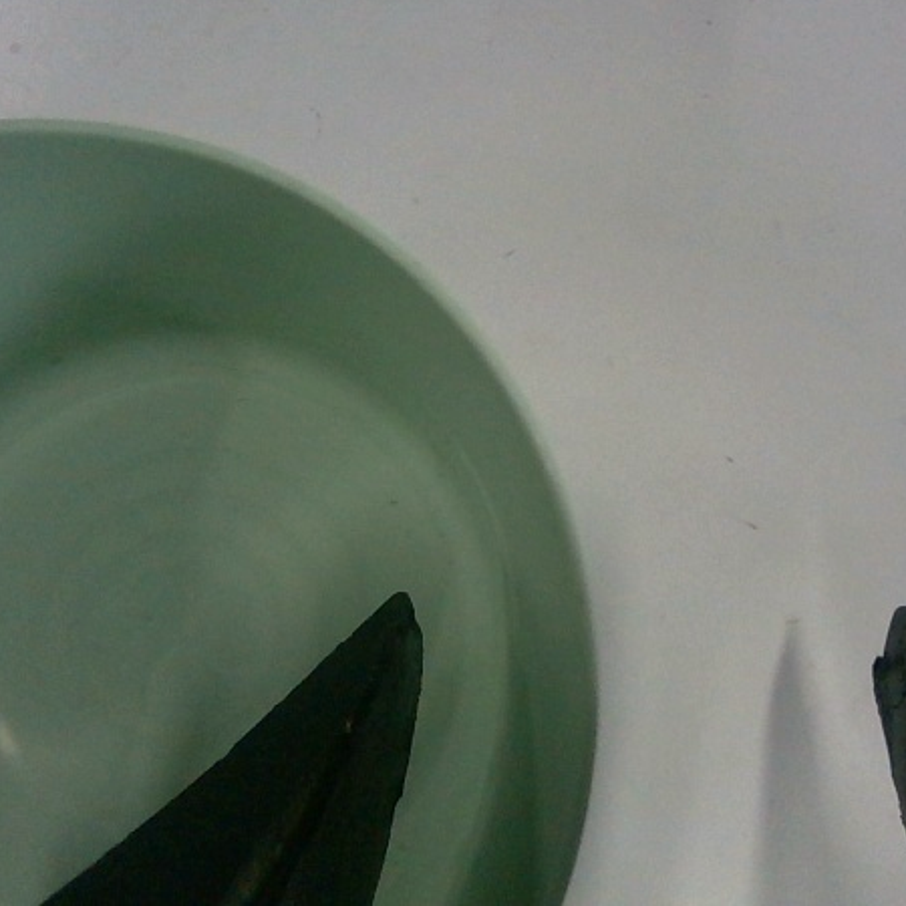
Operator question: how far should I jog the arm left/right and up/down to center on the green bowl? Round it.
0.07 m left, 0.01 m up.
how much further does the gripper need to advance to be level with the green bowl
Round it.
0.03 m.
